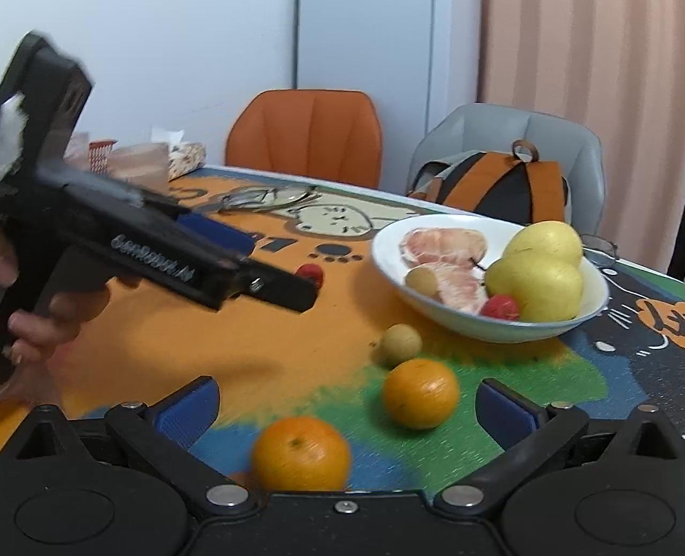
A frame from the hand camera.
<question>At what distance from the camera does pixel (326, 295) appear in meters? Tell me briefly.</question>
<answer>0.329 metres from the camera.</answer>
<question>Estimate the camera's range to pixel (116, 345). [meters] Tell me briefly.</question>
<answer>Estimated at 0.253 metres.</answer>
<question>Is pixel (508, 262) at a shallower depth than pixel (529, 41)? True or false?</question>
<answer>True</answer>
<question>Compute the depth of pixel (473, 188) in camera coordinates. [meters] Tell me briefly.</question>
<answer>Roughly 0.762 metres from the viewpoint.</answer>
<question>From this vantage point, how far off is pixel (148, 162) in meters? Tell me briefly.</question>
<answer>Depth: 0.451 metres.</answer>
